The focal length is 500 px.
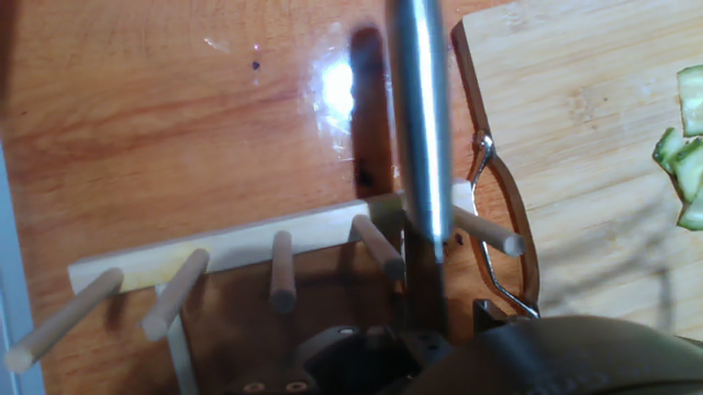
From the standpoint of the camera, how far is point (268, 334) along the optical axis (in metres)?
0.285

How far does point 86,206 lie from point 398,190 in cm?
17.3

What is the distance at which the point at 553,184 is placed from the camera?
0.277 metres

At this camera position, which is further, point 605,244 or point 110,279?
point 605,244

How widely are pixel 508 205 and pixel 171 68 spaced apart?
0.205 metres

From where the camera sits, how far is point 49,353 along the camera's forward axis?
27.7cm

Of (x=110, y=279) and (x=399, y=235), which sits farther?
(x=399, y=235)

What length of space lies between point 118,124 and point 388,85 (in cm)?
15.1

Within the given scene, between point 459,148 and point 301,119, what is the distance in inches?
3.65

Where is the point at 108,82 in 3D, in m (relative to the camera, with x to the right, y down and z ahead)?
(-0.136, -0.064, 0.271)

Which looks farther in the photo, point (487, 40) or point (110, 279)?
point (487, 40)

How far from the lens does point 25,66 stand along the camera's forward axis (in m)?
0.267

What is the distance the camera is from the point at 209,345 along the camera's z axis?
28.3cm

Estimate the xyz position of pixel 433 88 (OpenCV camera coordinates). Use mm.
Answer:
(33, -50, 223)

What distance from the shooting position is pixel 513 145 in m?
0.274

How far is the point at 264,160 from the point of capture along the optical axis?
280mm

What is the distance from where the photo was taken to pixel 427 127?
0.223 meters

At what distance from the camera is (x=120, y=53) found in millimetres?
270

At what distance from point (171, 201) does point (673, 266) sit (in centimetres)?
28.6

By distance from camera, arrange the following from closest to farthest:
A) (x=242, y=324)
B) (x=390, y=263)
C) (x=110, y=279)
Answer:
(x=390, y=263) → (x=110, y=279) → (x=242, y=324)

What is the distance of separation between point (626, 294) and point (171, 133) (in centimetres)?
27.1

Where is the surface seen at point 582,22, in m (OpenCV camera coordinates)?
(0.123, -0.097, 0.273)

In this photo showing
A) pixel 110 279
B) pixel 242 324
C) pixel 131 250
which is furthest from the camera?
pixel 242 324
